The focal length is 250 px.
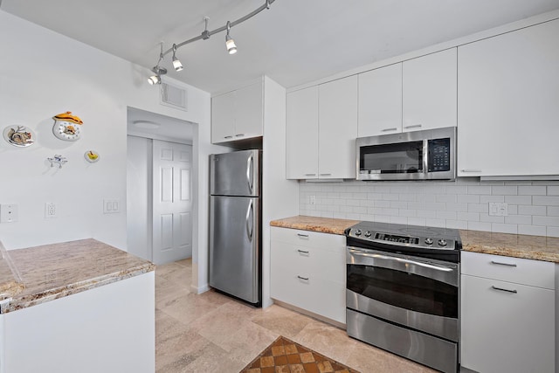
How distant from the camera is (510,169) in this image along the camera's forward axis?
1.79 m

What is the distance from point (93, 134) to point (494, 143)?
3.14m

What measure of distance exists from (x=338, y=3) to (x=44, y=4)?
6.12 feet

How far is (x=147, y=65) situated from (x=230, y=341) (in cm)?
260

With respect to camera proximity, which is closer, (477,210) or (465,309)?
(465,309)

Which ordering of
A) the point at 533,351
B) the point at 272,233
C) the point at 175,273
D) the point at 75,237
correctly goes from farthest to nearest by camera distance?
the point at 175,273 > the point at 272,233 > the point at 75,237 > the point at 533,351

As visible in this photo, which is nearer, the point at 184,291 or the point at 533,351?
the point at 533,351

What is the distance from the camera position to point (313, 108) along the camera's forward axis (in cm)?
272

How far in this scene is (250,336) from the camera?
84.6 inches

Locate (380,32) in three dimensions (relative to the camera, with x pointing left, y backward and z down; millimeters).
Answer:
(-757, -1866, -1154)

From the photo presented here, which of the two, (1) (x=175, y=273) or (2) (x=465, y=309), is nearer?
(2) (x=465, y=309)

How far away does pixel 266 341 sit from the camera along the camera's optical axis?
2.09m

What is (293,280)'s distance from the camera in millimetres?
2502

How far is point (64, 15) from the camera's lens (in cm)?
168

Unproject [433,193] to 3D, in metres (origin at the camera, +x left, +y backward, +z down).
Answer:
(-1.43, -2.31, 0.07)

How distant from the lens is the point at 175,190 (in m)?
4.27

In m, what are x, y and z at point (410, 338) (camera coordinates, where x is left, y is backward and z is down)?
(-0.96, -1.83, 1.12)

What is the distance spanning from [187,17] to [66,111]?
46.8 inches

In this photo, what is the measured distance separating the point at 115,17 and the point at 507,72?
110 inches

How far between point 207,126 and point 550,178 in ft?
10.4

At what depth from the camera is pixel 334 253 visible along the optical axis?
2232mm

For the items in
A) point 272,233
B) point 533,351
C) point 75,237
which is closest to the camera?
point 533,351

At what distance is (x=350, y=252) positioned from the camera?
6.86ft
